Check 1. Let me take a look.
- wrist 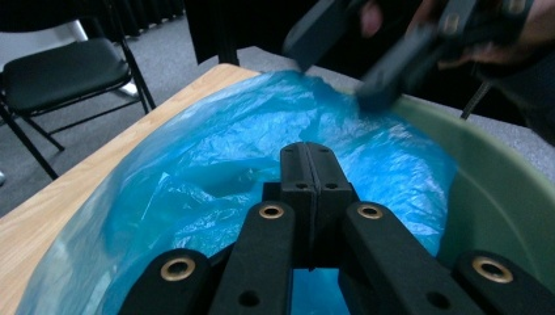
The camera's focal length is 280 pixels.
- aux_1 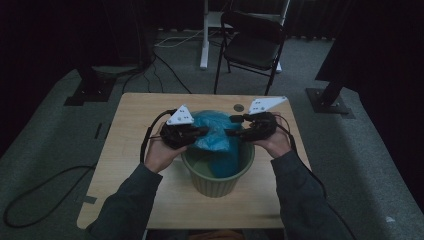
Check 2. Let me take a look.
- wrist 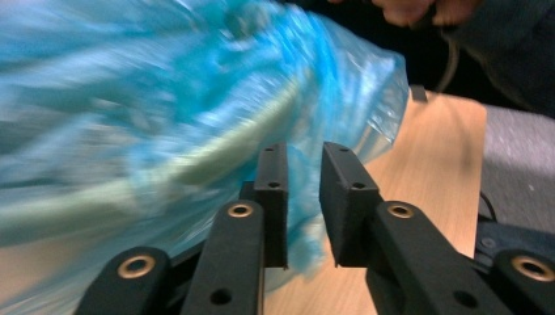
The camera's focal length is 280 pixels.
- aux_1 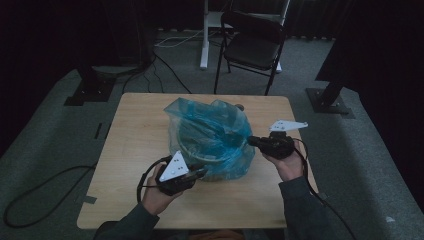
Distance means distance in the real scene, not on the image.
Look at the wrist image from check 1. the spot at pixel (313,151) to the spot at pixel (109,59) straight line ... 116.4cm
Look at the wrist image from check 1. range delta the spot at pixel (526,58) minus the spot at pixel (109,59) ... -82.8cm
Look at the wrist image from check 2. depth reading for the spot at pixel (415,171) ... 34.2cm
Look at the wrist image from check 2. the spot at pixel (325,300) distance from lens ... 24.1cm
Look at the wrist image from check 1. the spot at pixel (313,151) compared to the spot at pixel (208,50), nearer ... the spot at pixel (313,151)
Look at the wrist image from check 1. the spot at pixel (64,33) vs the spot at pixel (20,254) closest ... the spot at pixel (20,254)
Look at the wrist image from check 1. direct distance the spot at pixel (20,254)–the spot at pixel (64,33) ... 159.6cm
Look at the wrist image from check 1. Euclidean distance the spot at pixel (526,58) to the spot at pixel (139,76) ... 108.3cm
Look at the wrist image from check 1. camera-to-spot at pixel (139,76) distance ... 101.9cm
